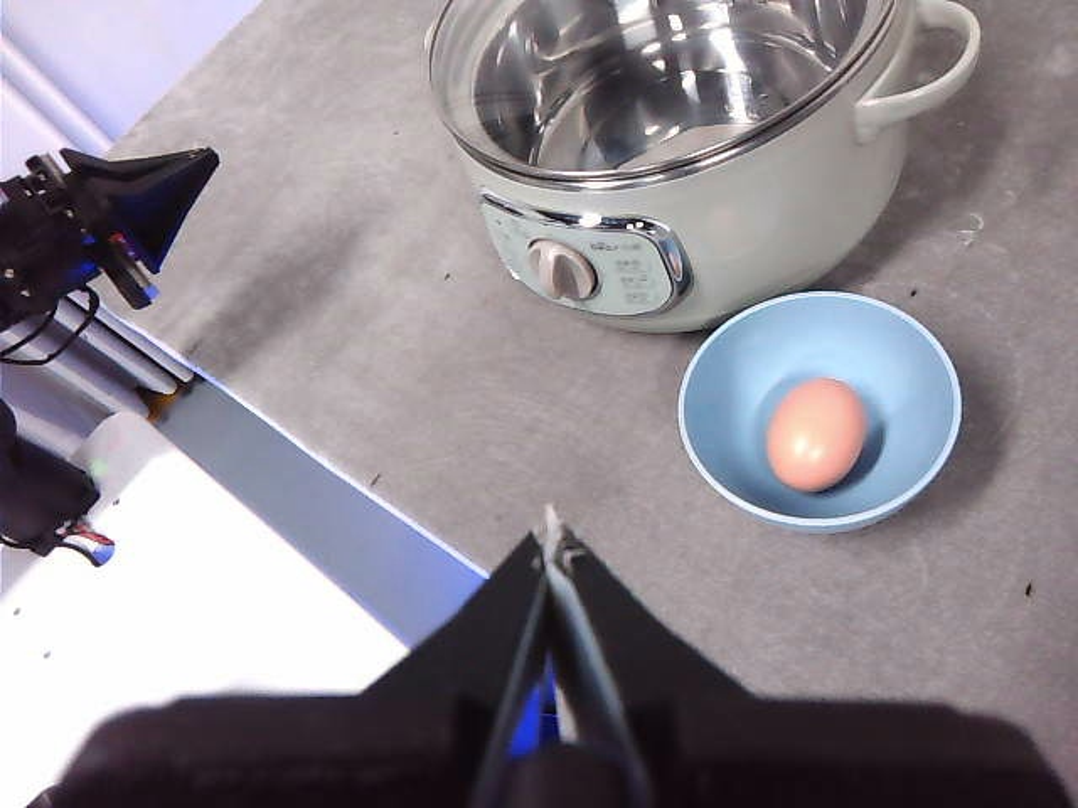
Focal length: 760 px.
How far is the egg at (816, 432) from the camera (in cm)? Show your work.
Actual span ≈ 5.5 cm
Edges: (790, 486), (842, 382)
Span in pixels = √((842 − 790)² + (486 − 382)²) = 116 px
Depth = focal length × actual span ÷ span in pixels = 760 × 5.5 ÷ 116 = 36.0 cm
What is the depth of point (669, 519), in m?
0.40
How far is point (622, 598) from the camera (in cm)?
10.3
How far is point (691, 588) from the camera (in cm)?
37.5
